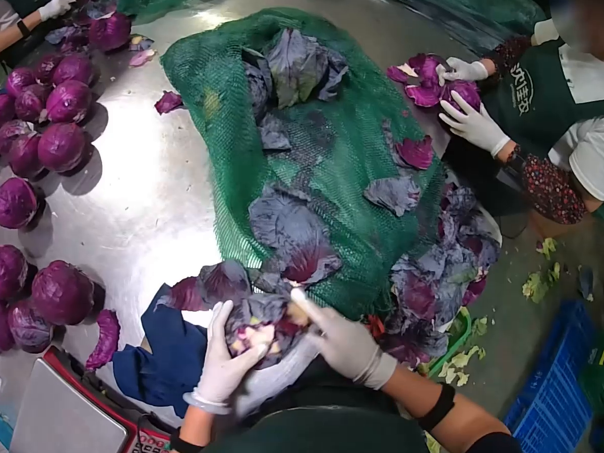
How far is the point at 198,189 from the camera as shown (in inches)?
22.94

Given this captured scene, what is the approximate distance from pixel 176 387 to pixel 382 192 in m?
0.52

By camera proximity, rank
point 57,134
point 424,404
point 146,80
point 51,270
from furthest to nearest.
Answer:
1. point 146,80
2. point 57,134
3. point 51,270
4. point 424,404

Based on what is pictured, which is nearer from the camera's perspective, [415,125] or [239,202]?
[239,202]

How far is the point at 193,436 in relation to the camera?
1.094ft

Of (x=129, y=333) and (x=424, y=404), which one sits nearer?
(x=424, y=404)

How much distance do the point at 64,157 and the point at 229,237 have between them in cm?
39.1

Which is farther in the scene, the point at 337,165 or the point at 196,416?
the point at 337,165

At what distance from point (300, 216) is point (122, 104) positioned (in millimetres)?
505

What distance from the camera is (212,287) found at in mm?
522

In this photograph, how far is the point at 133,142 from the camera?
1.955 ft

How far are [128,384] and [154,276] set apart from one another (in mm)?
210

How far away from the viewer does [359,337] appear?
391mm

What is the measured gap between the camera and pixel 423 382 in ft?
1.18

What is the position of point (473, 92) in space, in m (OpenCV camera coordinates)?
(0.401, -0.302, 0.588)

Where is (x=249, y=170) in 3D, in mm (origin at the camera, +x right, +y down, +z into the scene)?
(-92, -102, 552)

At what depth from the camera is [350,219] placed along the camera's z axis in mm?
569

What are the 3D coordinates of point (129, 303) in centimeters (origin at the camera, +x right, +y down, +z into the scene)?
(-31.9, 14.5, 50.6)

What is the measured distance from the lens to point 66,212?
53.4 cm

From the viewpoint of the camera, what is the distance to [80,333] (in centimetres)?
48.2

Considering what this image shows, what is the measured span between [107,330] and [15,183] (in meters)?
0.37

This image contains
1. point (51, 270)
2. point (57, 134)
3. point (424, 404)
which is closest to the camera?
point (424, 404)

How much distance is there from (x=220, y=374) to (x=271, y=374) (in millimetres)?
154
